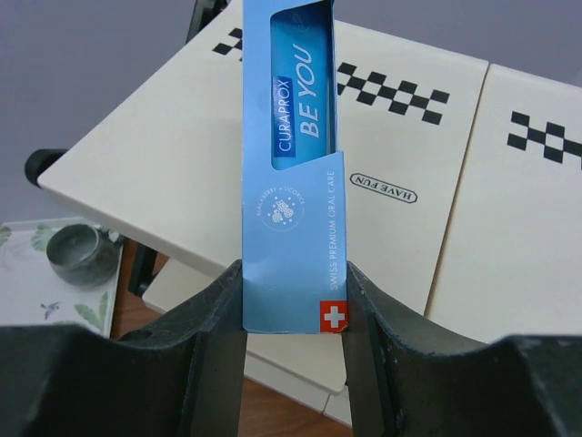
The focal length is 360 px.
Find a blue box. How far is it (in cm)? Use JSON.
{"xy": [294, 188], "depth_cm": 12.6}
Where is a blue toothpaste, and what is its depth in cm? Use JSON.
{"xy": [300, 35], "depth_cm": 14.1}
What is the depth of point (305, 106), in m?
0.138
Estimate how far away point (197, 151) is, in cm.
22.4
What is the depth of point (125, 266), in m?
0.649
